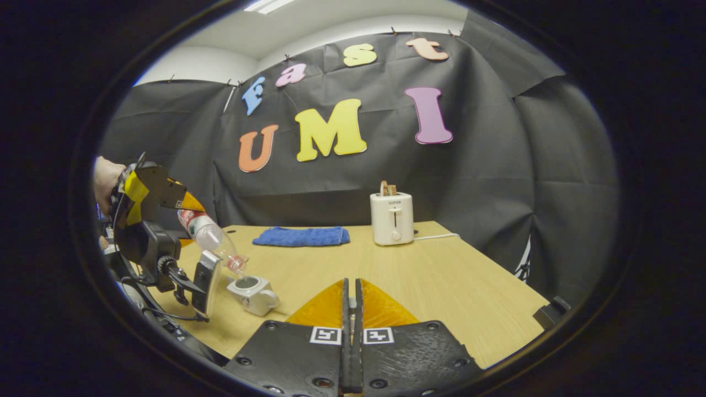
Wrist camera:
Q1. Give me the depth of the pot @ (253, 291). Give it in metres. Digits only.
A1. 0.178

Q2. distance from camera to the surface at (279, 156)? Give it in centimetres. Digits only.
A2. 82.5

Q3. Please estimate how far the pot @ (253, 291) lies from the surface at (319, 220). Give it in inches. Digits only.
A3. 24.0

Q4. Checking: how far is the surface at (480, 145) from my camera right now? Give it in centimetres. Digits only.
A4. 51.6

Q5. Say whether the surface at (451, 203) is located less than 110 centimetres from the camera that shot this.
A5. Yes

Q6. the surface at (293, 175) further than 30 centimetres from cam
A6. Yes

